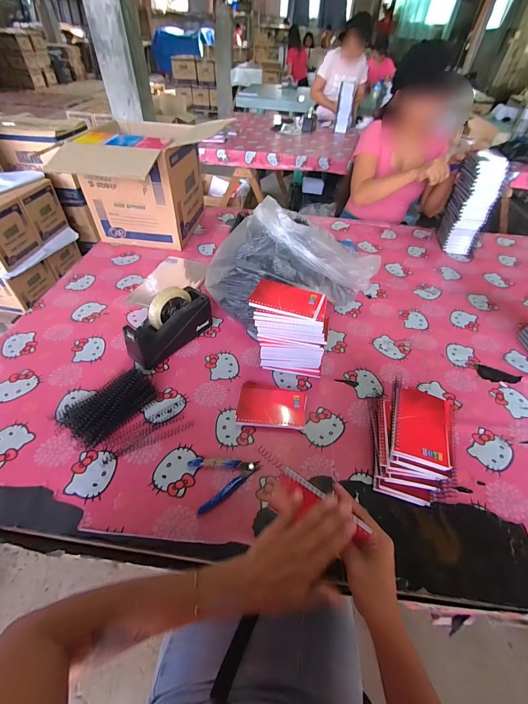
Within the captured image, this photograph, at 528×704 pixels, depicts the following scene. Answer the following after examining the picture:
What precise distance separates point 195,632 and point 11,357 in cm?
69.6

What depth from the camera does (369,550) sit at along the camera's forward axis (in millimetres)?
371

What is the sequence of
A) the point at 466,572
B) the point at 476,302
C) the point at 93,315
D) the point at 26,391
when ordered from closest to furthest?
1. the point at 466,572
2. the point at 26,391
3. the point at 93,315
4. the point at 476,302

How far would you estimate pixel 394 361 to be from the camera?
739 mm

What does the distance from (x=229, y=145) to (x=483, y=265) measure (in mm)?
1795

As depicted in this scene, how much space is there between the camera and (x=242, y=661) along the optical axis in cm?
47.8

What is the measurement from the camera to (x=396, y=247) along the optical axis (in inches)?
45.25

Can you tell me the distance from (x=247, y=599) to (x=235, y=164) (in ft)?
7.808

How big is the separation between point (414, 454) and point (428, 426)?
0.065 m

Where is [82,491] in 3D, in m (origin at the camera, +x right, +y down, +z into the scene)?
(-0.304, 0.233, 0.505)

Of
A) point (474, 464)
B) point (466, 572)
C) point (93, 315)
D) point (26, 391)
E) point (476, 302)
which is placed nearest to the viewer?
point (466, 572)

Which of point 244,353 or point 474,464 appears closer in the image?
point 474,464

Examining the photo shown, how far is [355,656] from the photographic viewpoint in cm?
54.9

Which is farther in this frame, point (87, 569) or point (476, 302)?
point (87, 569)

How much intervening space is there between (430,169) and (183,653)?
143.9 cm

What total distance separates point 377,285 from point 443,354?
30.2 cm

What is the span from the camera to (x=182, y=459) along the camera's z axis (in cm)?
54.7

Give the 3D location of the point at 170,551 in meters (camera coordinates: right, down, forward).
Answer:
(-0.141, 0.302, 0.457)

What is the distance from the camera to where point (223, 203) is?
2304 mm

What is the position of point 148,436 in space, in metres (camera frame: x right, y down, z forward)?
(-0.220, 0.162, 0.574)

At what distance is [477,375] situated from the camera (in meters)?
0.714

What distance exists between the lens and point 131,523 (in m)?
0.475

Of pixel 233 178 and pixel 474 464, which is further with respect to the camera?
pixel 233 178
